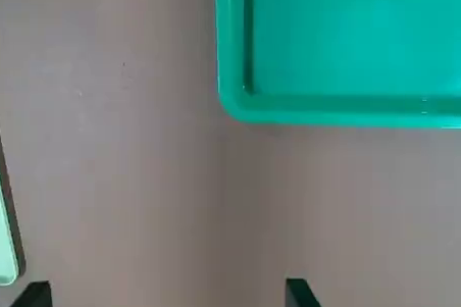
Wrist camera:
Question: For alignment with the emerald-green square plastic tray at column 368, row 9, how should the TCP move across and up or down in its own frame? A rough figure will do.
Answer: The gripper should go 0.18 meters right and 0.16 meters up.

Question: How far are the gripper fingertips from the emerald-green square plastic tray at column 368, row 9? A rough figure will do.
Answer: It's 0.35 meters.

